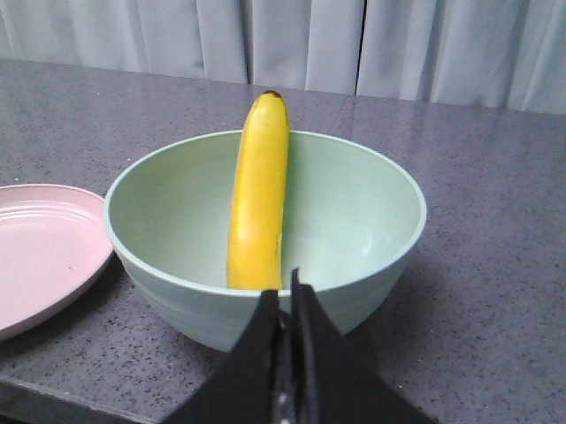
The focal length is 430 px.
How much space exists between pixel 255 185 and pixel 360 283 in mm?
131

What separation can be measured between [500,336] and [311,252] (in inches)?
5.79

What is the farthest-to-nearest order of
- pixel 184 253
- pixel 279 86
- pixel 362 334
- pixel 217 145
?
pixel 279 86 → pixel 217 145 → pixel 184 253 → pixel 362 334

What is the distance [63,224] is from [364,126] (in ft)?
1.38

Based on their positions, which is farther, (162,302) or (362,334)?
(362,334)

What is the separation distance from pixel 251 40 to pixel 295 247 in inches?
20.73

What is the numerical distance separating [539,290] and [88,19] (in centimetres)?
85.3

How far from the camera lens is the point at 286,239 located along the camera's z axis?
0.37 m

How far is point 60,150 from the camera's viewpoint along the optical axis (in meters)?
0.55

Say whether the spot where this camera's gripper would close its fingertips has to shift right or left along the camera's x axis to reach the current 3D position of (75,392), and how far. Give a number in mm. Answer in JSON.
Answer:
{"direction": "left", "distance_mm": 125}

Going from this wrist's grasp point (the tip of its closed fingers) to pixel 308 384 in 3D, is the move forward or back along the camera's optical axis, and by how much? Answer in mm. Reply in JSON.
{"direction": "back", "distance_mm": 45}

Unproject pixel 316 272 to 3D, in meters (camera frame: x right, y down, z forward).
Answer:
(0.028, 0.056, 0.343)

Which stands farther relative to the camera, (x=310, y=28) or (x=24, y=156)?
(x=310, y=28)

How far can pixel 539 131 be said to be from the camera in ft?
2.07

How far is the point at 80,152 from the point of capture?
545mm

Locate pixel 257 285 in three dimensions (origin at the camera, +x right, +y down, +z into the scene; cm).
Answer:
(-1.5, 5.6, 29.0)

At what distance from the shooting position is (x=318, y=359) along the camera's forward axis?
7.8cm

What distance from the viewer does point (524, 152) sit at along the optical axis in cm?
56.7

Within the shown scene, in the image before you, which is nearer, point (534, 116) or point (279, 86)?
point (534, 116)

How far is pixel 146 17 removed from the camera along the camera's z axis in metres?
0.79

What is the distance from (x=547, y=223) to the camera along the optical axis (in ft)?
1.40

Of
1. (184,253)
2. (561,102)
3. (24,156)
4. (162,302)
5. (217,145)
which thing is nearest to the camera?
(162,302)

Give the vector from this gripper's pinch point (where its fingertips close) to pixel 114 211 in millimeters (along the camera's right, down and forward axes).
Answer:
(-102, -26, 146)

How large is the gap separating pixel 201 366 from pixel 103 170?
309mm

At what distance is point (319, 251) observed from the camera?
0.36 meters

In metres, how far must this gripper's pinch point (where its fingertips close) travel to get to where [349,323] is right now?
0.13

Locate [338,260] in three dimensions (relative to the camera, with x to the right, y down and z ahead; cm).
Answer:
(4.6, 4.6, 34.4)
